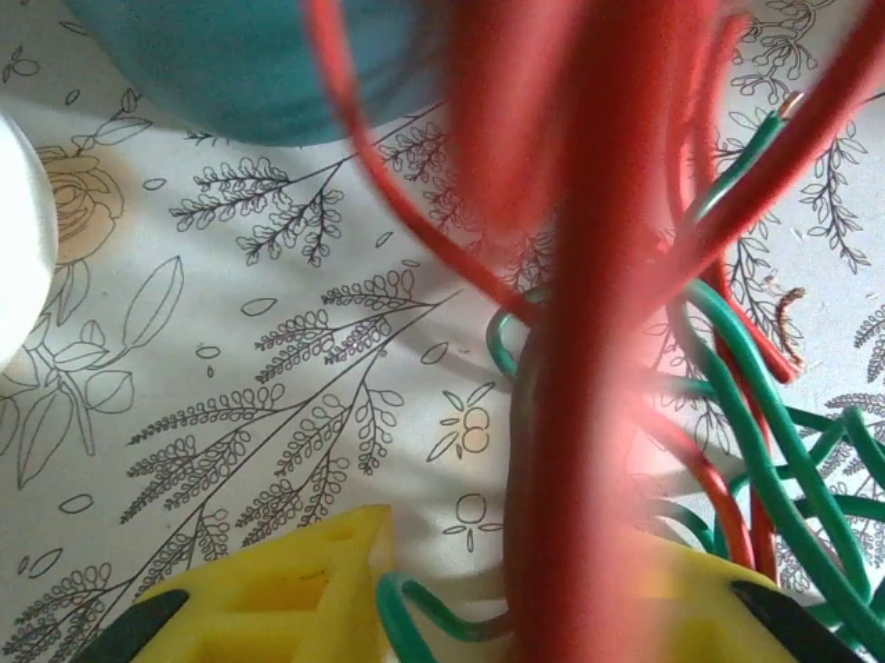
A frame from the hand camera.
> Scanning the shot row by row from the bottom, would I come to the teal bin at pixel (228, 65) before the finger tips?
No.
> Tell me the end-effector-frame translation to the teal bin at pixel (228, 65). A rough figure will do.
The fingertips will meet the teal bin at pixel (228, 65) after a gripper-frame move of 4 centimetres to the left, 7 centimetres up and 3 centimetres forward.
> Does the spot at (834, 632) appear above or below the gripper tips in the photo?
In the photo, the spot at (834, 632) is below the gripper tips.
